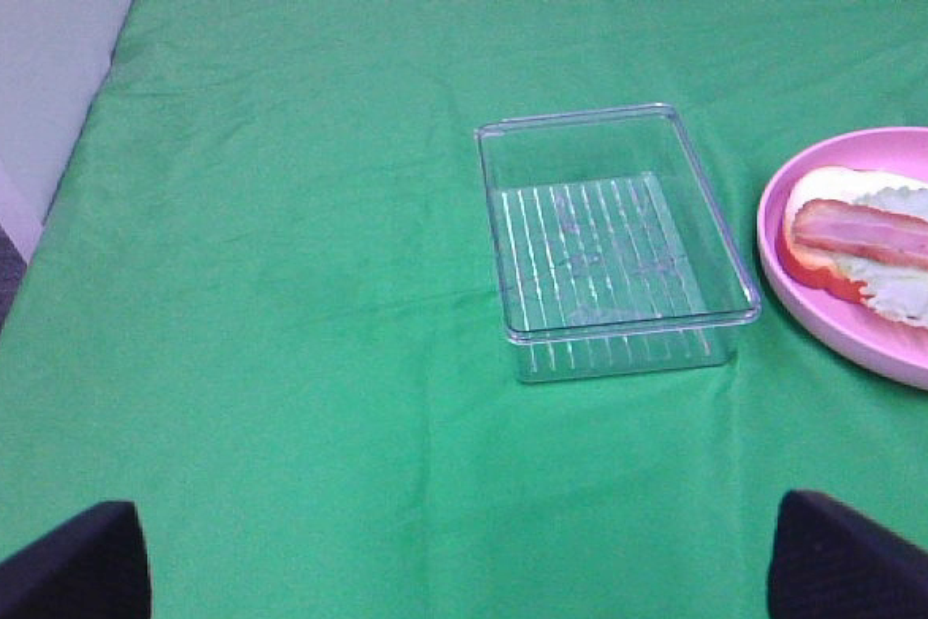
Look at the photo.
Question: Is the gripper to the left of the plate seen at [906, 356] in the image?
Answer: yes

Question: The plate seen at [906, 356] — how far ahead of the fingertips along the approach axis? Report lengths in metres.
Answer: Only counting the approach direction, the plate seen at [906, 356] is forward of the fingertip plane by 0.272 m.

